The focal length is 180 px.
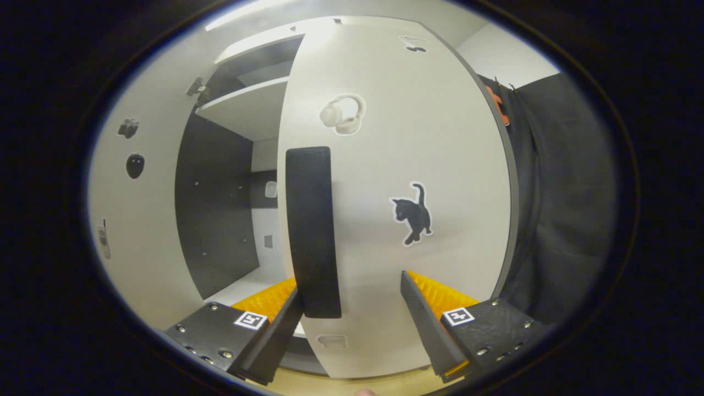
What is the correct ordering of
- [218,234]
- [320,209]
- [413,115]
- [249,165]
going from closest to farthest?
[320,209] < [413,115] < [218,234] < [249,165]

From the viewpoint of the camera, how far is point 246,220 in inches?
15.78

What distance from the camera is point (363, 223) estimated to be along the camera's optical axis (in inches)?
5.53

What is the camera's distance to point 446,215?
5.54 inches

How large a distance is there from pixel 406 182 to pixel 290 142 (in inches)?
4.21

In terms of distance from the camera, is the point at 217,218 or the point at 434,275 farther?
the point at 217,218

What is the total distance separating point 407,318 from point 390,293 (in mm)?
50

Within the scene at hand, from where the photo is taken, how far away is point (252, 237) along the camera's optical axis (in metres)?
0.422

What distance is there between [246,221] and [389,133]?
16.83 inches

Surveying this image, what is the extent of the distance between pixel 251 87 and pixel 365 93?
0.220 metres

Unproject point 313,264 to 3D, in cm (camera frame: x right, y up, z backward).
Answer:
(-2.6, -4.8, -11.1)

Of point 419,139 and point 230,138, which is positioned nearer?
point 419,139

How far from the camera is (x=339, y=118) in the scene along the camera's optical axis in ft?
0.455

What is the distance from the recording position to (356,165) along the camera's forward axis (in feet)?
0.458

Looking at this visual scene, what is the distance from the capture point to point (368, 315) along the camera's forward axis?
142mm

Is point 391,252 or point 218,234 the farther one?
point 218,234

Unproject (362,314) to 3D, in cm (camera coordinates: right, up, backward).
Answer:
(1.0, -12.8, -14.2)

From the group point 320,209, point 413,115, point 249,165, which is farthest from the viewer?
point 249,165

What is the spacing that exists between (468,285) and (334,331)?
6.24 inches

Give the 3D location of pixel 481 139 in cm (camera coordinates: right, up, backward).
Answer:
(14.0, 7.7, -13.9)

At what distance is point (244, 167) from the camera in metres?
0.400

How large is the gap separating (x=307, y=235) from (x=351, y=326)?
132 millimetres

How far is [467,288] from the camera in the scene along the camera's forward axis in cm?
14.2
